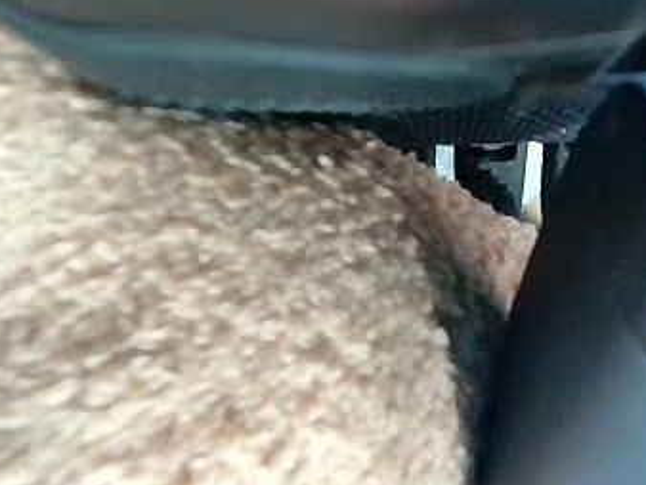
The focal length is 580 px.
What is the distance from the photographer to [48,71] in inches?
2.99

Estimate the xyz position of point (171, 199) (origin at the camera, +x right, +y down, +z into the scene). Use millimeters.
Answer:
(-17, -5, 71)

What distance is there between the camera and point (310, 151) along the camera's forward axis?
0.241 feet

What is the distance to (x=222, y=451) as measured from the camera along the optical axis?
64 mm

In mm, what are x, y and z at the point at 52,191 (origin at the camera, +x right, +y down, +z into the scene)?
(-29, -5, 72)

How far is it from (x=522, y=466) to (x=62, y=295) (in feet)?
0.184

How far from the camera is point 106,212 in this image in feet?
0.234

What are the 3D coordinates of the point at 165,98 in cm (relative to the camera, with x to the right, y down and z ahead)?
(-1.6, -1.5, 6.8)

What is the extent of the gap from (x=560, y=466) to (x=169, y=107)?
6.2cm

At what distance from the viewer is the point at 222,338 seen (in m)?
0.067

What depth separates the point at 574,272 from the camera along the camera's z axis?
0.187 feet

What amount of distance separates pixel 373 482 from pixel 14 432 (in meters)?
0.039

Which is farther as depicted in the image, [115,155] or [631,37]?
[115,155]

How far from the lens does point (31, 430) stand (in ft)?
0.215

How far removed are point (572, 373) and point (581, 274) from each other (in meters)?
0.011

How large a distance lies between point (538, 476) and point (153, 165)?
0.190ft

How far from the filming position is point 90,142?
0.073 meters

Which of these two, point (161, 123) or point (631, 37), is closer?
point (631, 37)

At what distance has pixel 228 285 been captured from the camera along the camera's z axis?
6.9cm
